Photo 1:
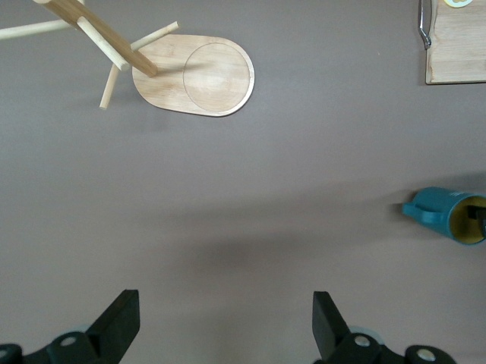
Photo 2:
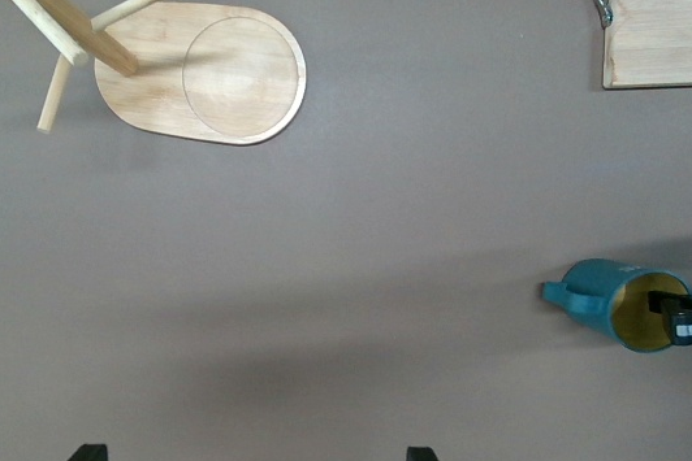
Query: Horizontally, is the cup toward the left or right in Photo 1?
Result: Right
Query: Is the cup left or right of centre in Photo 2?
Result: Right
